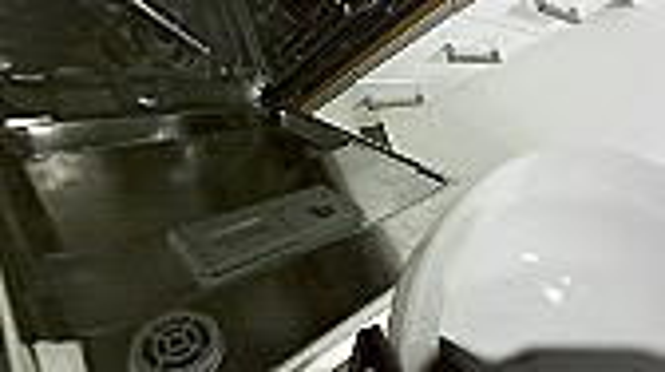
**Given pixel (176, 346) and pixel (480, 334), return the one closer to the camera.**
pixel (480, 334)

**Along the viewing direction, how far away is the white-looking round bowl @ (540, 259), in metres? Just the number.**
0.154

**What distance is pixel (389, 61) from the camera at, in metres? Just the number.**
0.685

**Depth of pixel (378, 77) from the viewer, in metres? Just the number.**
0.743

